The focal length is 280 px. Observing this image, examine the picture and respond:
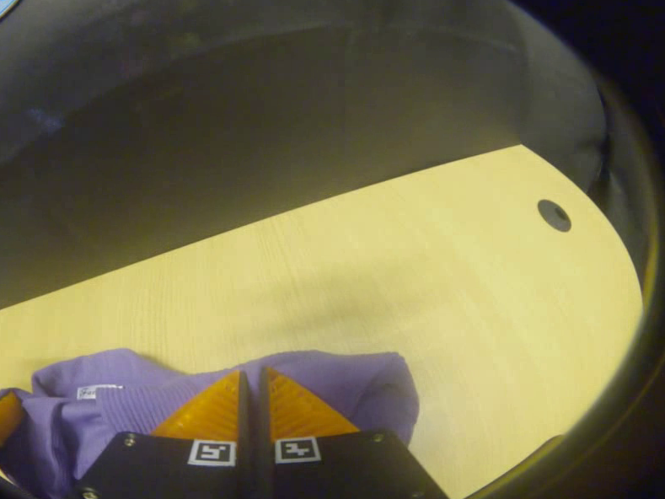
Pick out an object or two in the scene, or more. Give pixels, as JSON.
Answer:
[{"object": "garment", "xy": [352, 385]}]

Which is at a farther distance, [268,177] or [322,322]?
[268,177]

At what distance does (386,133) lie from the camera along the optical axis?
0.275m

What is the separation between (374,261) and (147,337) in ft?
0.714

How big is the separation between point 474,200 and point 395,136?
0.123 metres

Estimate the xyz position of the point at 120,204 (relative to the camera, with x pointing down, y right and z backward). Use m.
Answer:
(-0.055, -0.197, -0.206)

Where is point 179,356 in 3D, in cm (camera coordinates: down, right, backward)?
(10.1, -12.0, -18.7)

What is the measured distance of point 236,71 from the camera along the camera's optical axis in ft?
0.542

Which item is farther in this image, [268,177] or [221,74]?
[268,177]

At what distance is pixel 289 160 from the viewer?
25.6 centimetres

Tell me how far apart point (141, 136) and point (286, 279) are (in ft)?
0.608

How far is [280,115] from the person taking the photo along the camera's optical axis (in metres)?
0.215

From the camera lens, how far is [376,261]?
0.770 feet

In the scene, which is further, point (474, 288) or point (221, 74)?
point (474, 288)

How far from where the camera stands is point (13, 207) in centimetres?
12.9

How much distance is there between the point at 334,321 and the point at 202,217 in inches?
7.04

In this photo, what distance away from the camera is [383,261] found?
0.769ft

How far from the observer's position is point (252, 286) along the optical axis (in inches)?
8.91
